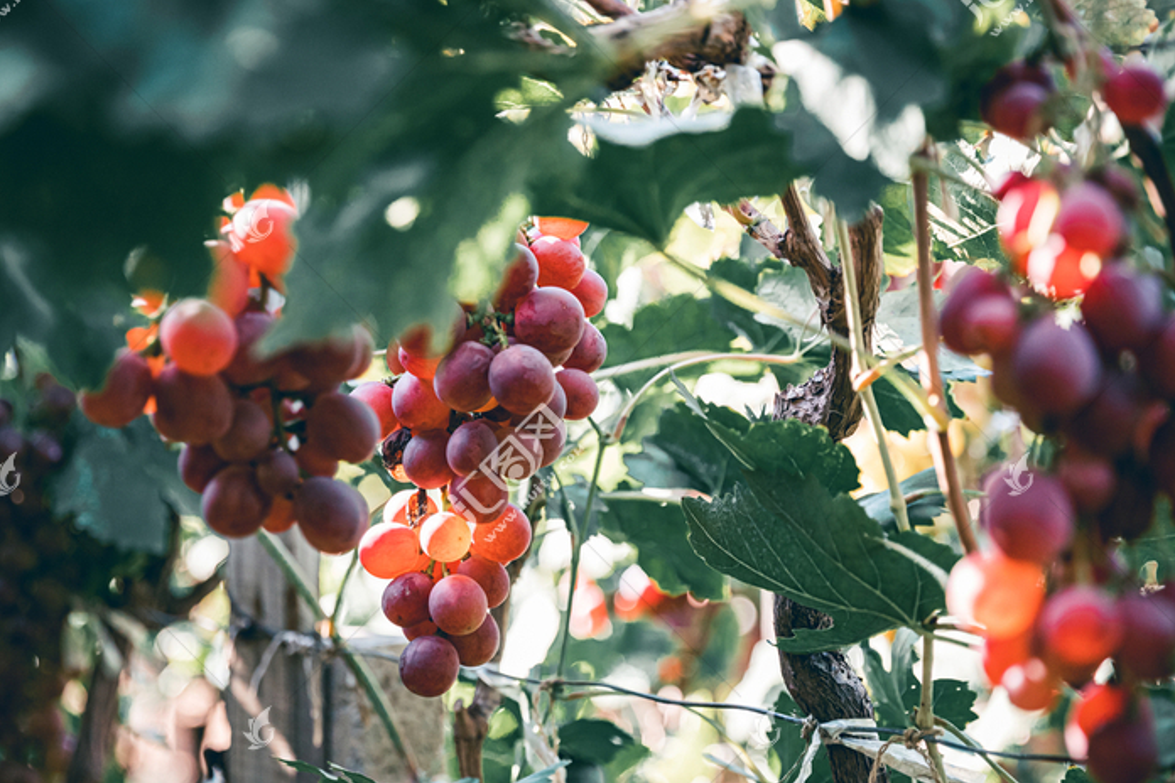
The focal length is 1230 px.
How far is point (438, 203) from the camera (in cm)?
33.1
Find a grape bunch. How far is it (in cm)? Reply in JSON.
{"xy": [1096, 437], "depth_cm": 29.2}
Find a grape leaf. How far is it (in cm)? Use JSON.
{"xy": [812, 532], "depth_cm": 41.5}
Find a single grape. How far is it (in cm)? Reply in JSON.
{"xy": [995, 593], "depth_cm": 29.7}
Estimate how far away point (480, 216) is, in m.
0.330
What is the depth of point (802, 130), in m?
0.345
